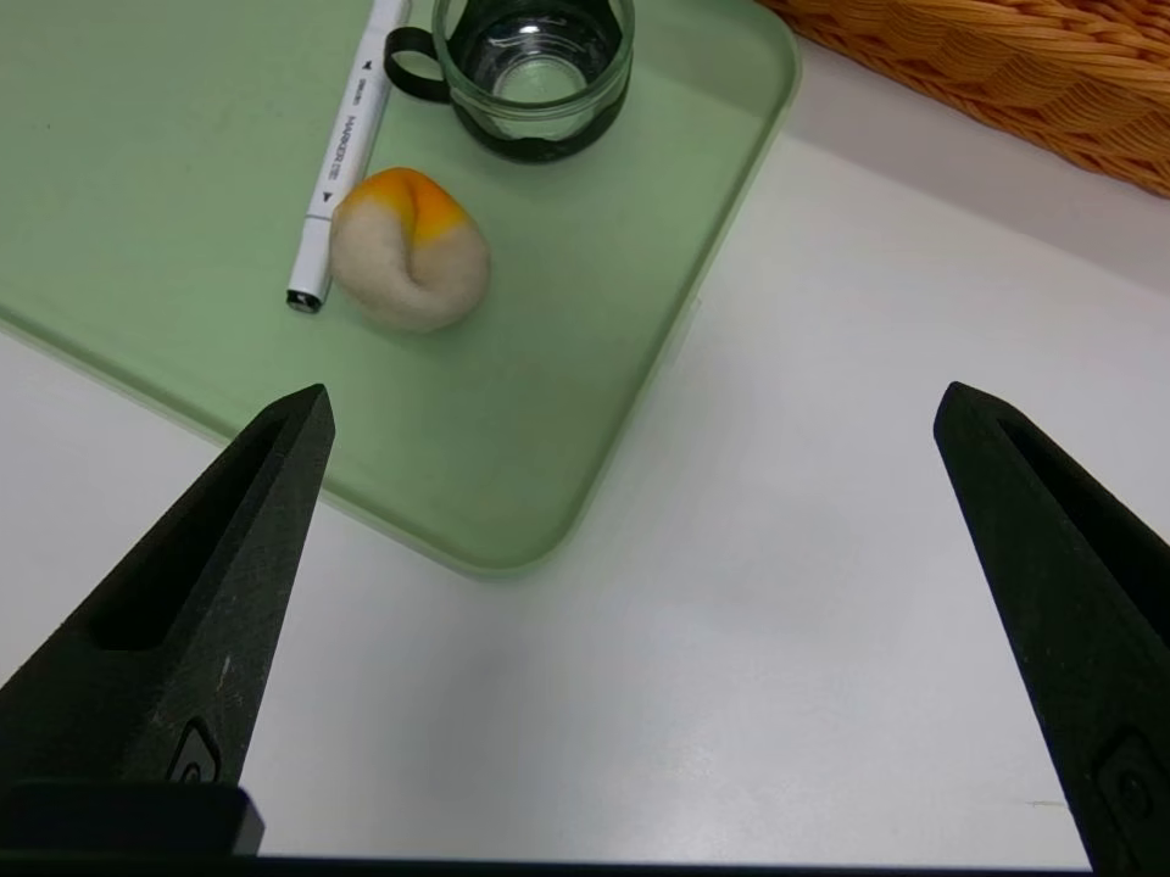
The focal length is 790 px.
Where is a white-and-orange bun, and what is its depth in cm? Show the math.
Pixel: (407, 245)
Edges: (349, 195), (467, 313)
Apparent span = √((467 − 349)² + (313 − 195)²) = 167 px
Actual span ≈ 6.0 cm
Distance = focal length × actual span / apparent span = 790 × 6.0 / 167 = 28.4 cm
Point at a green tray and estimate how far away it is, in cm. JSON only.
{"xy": [55, 150], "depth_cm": 34.6}
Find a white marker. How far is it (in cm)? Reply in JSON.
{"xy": [358, 113], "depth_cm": 33.1}
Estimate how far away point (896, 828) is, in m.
0.287
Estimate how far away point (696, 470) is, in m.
0.314
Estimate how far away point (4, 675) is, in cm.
30.7
